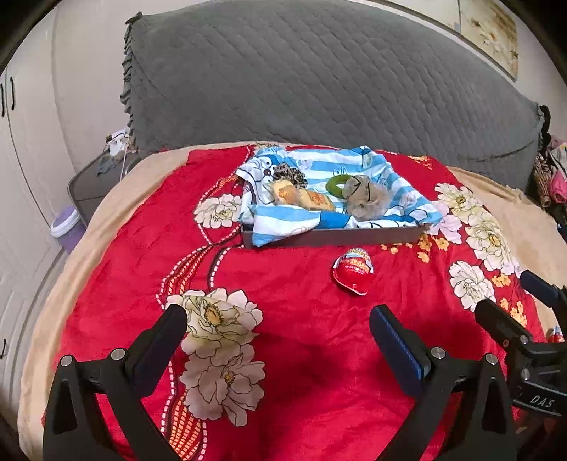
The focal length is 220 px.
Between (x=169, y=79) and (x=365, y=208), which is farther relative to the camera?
(x=169, y=79)

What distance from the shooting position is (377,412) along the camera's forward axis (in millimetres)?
158

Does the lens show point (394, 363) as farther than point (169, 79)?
No

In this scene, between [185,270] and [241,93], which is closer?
[185,270]

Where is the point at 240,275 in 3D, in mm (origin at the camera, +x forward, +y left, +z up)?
(294, 55, -45)

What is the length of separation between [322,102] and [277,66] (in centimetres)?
18.7

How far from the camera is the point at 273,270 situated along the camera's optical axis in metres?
0.302

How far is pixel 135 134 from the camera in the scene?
628 millimetres

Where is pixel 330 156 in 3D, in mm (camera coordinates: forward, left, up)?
(467, -114, 198)

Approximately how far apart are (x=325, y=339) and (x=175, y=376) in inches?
6.95

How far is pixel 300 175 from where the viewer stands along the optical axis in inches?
16.79

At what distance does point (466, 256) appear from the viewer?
0.292 m

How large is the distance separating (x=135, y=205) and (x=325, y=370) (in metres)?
0.465

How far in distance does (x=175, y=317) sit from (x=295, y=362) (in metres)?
0.166

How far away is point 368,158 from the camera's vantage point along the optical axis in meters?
0.452

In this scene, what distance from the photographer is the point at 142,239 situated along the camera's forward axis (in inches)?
13.01

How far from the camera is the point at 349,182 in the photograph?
1.257ft

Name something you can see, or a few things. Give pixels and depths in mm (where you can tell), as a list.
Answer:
- grey-brown fuzzy scrunchie (365,200): 361 mm
- yellow snack bag (301,197): 324 mm
- leopard-print scrunchie (289,174): 418 mm
- red egg-shaped candy pack (353,270): 262 mm
- purple bin (66,222)
- dark tray (337,237): 321 mm
